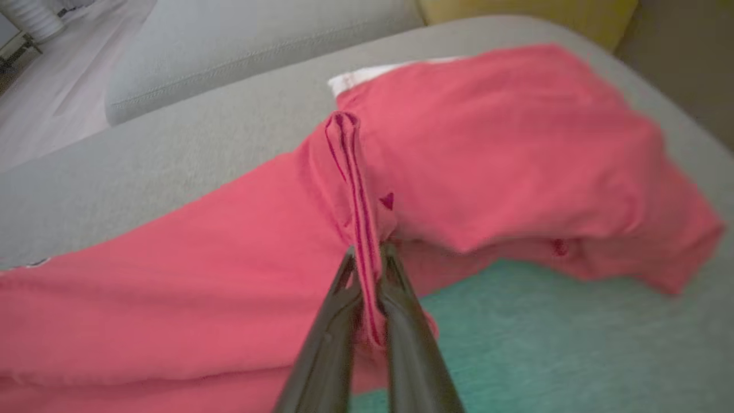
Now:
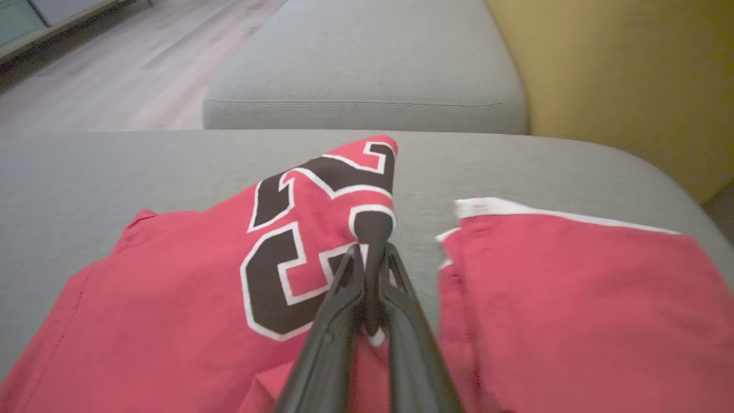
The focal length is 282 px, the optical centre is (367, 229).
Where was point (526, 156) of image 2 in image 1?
[411, 42]
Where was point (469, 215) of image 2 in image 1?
[342, 91]
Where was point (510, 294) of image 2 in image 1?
[377, 133]
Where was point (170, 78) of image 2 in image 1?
[83, 116]
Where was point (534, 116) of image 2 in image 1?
[430, 18]
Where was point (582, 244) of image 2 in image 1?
[443, 74]
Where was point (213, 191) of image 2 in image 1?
[113, 168]
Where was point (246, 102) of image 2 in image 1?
[144, 94]
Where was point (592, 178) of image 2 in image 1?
[475, 40]
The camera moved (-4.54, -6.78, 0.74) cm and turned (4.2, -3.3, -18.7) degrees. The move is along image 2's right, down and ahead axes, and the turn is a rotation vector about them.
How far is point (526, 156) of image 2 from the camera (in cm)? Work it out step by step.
Match in image 1: (411, 42)
Lens distortion: small
With the camera's turn undone = (411, 42) rotated by (-4.2, 3.3, 18.7) degrees = (478, 93)
Shift in y = 93 - 156 = -63 px
Pixels from centre = 93 - 229 = -136 px
Depth = (focal length * move down - pixels from centre * move ahead) / shift = (282 * (-6.78) - (-136) * 0.74) / (-63) = (-1911.96 - (-100.64)) / (-63) = -1811.32 / (-63) = 28.8 cm
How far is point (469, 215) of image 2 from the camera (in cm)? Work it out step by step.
Match in image 1: (342, 91)
Lens distortion: small
With the camera's turn undone = (342, 91) rotated by (-4.2, 3.3, 18.7) degrees = (399, 117)
Shift in y = 117 - 215 = -98 px
Pixels from centre = 117 - 229 = -112 px
Depth = (focal length * move down - pixels from centre * move ahead) / shift = (282 * (-6.78) - (-112) * 0.74) / (-98) = (-1911.96 - (-82.88)) / (-98) = -1829.08 / (-98) = 18.7 cm
